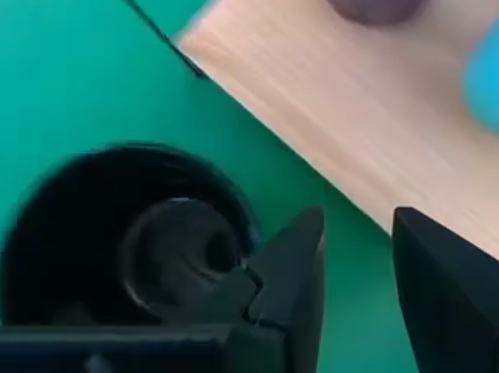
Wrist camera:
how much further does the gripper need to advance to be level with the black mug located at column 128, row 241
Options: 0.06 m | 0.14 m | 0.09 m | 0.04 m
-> 0.14 m
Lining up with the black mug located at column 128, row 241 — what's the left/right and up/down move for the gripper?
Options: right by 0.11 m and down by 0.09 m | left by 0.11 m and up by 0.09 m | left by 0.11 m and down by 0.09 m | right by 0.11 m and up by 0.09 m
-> left by 0.11 m and down by 0.09 m
